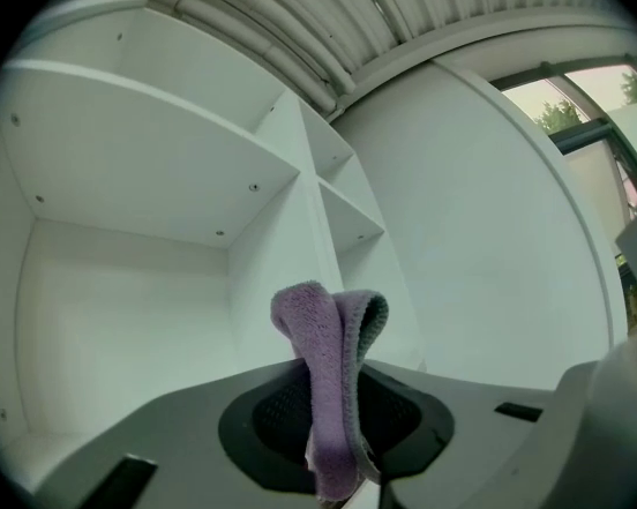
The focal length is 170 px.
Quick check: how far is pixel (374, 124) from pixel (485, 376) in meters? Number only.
1.416
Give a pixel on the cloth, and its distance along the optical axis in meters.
(334, 390), 0.068 meters
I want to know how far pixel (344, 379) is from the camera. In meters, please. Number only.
0.069
